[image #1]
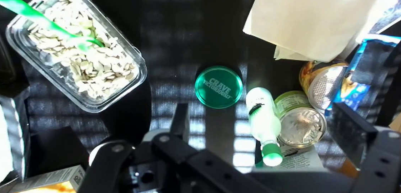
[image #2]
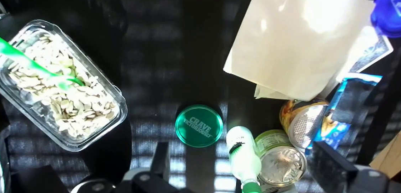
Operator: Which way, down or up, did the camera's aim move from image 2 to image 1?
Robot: down
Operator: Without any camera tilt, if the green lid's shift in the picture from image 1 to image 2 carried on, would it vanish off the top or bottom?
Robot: bottom
